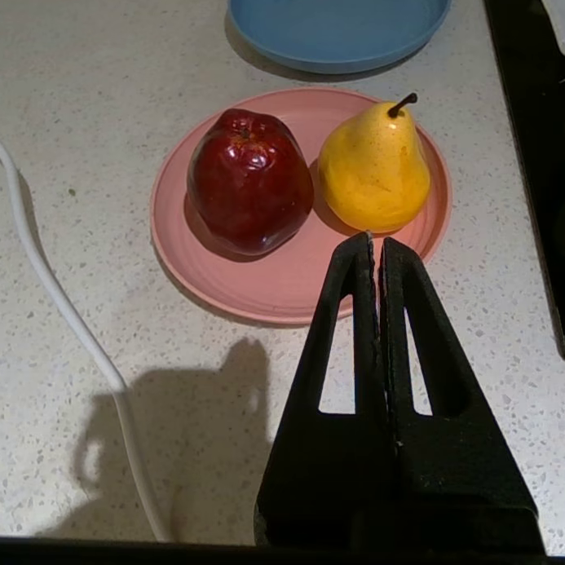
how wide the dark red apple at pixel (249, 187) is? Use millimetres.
66 mm wide.
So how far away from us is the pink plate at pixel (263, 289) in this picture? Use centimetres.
32.6 cm.
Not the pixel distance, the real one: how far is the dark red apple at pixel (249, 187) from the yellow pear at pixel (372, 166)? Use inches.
About 2.7 in.
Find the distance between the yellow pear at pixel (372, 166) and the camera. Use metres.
The depth is 0.294 m.
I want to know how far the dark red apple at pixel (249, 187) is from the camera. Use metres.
Its depth is about 0.281 m.
